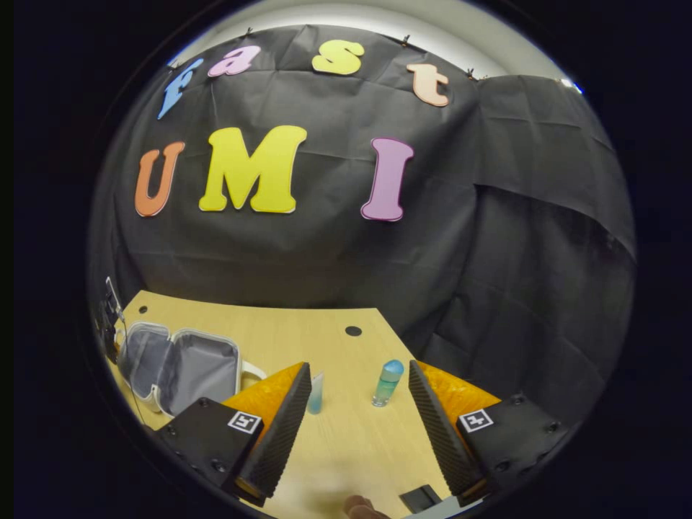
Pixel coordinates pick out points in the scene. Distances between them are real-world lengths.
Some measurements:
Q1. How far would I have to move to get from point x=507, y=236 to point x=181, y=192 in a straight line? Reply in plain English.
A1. Roughly 47.9 inches.

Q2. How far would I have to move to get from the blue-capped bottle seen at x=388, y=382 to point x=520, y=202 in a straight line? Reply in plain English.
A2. Roughly 34.5 inches.

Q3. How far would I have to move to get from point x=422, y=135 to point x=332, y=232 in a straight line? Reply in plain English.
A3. Roughly 20.9 inches.

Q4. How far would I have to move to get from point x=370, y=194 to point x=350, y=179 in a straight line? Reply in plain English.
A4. Roughly 3.5 inches.

